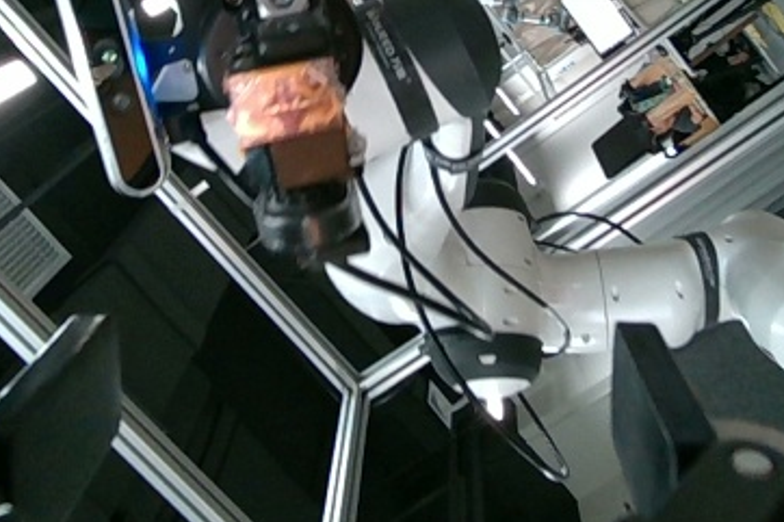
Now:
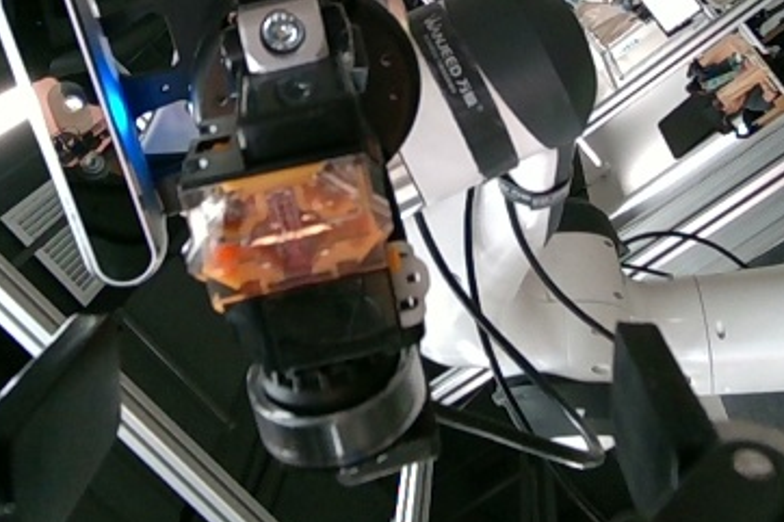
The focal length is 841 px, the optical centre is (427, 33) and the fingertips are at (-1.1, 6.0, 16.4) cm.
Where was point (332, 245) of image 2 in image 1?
[312, 112]
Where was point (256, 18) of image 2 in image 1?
out of view
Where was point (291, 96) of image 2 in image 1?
[287, 29]
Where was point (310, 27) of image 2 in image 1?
out of view
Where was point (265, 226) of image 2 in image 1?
[274, 102]
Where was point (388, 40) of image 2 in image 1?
[342, 15]
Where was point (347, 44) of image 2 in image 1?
[319, 4]
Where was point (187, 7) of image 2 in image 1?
out of view
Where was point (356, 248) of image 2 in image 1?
[323, 122]
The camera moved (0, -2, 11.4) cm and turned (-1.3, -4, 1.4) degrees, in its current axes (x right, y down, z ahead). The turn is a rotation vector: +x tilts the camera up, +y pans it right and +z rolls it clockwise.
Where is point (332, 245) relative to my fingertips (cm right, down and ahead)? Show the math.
In image 1: (312, 112)
Lens distortion: small
Corrected for the turn = (312, 112) rotated by (1.3, 4, -1.4) degrees = (373, 94)
Disparity in y = 94 − 245 = -151 px
Pixels from centre = 94 − 33 = 61 px
Depth = (focal length × move down − pixels from centre × move ahead) ÷ disparity = (841 × (-2) − 61 × 11.4) ÷ (-151) = (-1682 − 695.4) ÷ (-151) = -2377.4 ÷ (-151) = 15.7 cm
Right of the camera = (x − centre x) × depth ÷ focal length = (332 − 427) × 15.7 ÷ 841 = -1.8 cm
Down from the camera = (y − centre y) × depth ÷ focal length = (245 − 33) × 15.7 ÷ 841 = 4.0 cm
Offset = (right, down, depth) − fingertips = (-1.8, 4.0, 15.7) − (-1.1, 6.0, 16.4) = (-0.7, -2.0, -0.7) cm
Would closing now pinch that exact spot? no
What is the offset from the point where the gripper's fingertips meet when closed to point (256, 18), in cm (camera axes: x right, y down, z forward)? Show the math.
In image 1: out of view, so can't triangulate
Estimated depth ≈ 18.8 cm
Right of the camera = (x − centre x) × depth ÷ focal length = (256 − 427) × 18.8 ÷ 841 = -3.8 cm
Down from the camera = (y − centre y) × depth ÷ focal length = (18 − 33) × 18.8 ÷ 841 = -0.3 cm
Offset = (right, down, depth) − fingertips = (-3.8, -0.3, 18.8) − (-1.1, 6.0, 16.4) = (-2.7, -6.3, 2.4) cm
Would closing now pinch that exact spot? no
